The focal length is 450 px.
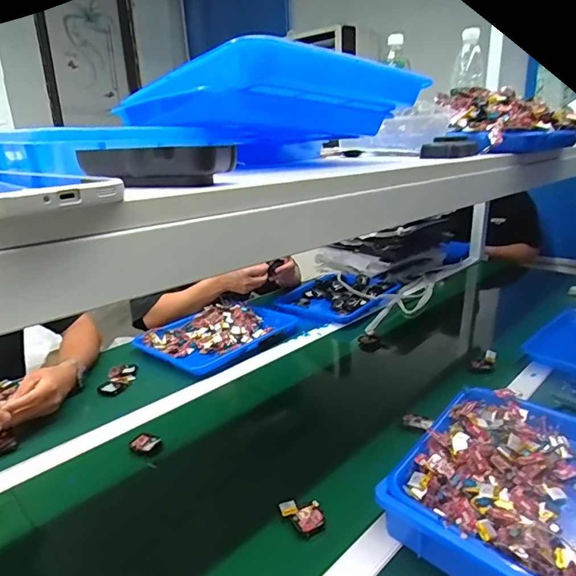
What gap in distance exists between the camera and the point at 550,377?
860 mm

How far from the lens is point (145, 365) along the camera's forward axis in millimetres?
945

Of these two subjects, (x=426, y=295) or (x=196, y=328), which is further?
(x=426, y=295)

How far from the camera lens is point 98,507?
0.858 meters

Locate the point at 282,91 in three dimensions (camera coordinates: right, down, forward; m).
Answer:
(-0.005, -0.186, 0.431)

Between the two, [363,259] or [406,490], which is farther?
[363,259]

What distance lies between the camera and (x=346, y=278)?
1.441m

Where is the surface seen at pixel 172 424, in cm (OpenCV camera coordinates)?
(-35.8, 42.2, 140.7)

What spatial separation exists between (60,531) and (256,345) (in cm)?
51.8

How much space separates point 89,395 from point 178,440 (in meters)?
0.638

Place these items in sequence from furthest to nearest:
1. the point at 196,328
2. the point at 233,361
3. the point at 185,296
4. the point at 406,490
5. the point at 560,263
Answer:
the point at 560,263, the point at 185,296, the point at 196,328, the point at 233,361, the point at 406,490

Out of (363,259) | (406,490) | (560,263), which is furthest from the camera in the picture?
(560,263)

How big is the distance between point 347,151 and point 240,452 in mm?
866

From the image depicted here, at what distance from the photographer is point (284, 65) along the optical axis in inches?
15.35

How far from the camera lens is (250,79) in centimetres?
39.9

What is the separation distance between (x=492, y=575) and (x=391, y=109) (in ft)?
1.586

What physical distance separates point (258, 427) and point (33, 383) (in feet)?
2.287

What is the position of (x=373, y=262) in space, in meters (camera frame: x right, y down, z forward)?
(0.259, -0.079, 1.385)

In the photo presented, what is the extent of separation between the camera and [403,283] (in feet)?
4.646

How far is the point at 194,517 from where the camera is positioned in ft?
2.710

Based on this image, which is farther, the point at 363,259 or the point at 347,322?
the point at 363,259

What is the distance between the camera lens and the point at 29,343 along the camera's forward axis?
1.882 m

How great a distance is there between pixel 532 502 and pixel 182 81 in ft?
1.894
